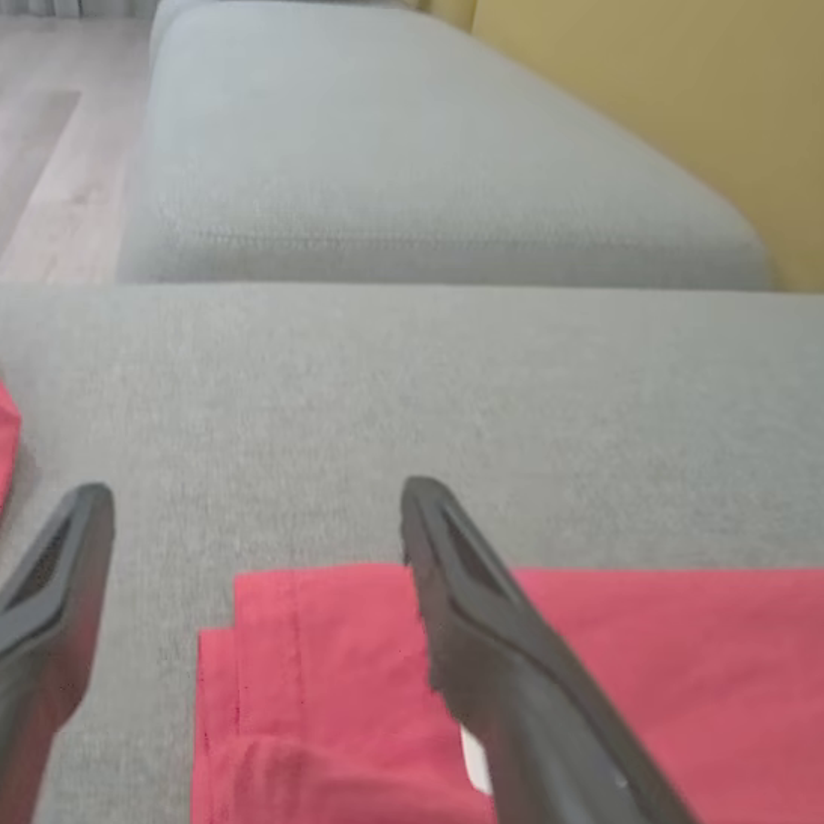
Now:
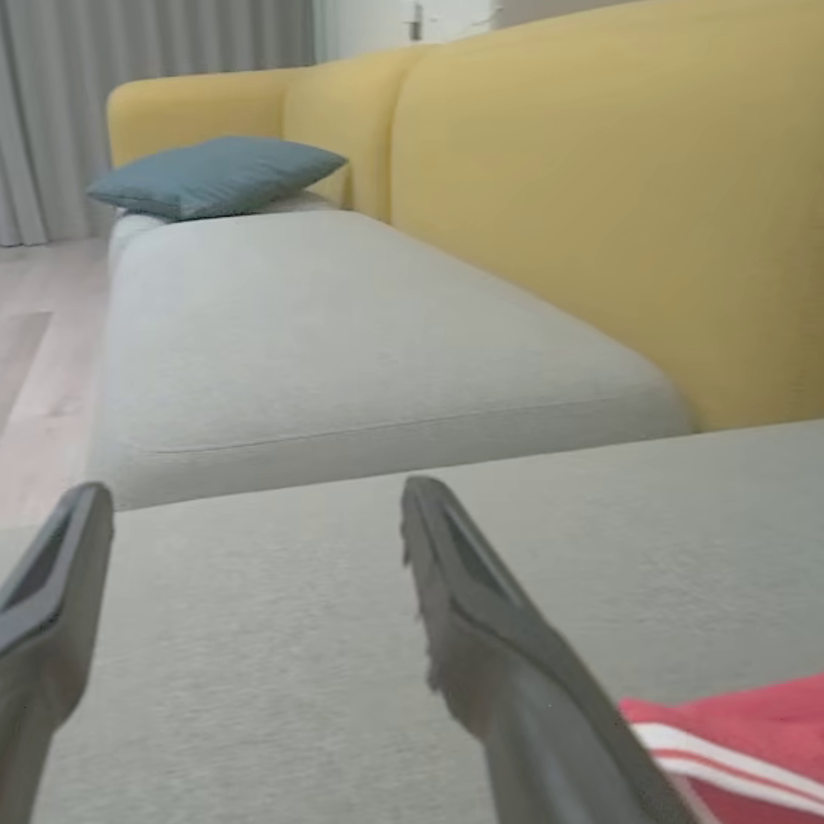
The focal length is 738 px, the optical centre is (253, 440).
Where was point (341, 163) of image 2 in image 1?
out of view
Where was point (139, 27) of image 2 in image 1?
out of view
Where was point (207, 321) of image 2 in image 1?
[267, 103]
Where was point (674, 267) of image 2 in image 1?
[797, 114]
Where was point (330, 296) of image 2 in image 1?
[406, 95]
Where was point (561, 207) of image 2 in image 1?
[679, 32]
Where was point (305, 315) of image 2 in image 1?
[377, 111]
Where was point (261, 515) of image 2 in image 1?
[326, 301]
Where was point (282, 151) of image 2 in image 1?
out of view
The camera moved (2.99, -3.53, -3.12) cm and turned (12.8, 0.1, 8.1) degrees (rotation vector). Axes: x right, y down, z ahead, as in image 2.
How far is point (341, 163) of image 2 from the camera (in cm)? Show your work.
Same point in image 1: out of view, so can't triangulate
Depth by eye ≈ 180.8 cm
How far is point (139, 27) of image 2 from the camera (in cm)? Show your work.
Same point in image 1: out of view, so can't triangulate
Depth by eye ≈ 336.3 cm
